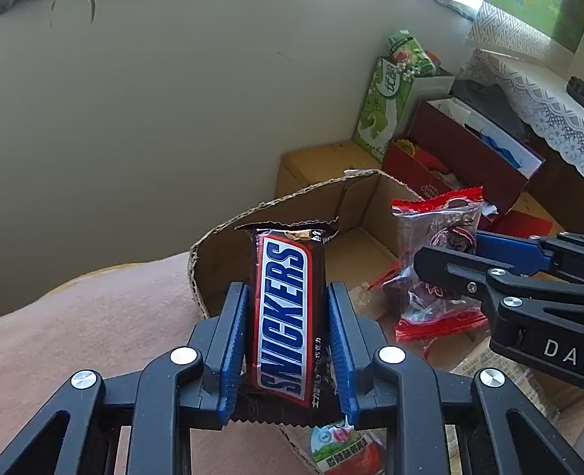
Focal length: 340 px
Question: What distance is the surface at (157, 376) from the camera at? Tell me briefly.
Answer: That's 7.2 cm.

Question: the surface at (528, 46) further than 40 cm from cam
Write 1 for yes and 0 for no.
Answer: 1

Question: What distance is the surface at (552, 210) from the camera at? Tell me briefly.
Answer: Maybe 105.3 cm.

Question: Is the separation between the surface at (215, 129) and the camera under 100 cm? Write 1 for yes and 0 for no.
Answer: 1

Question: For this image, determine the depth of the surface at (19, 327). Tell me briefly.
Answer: Looks like 17.9 cm.

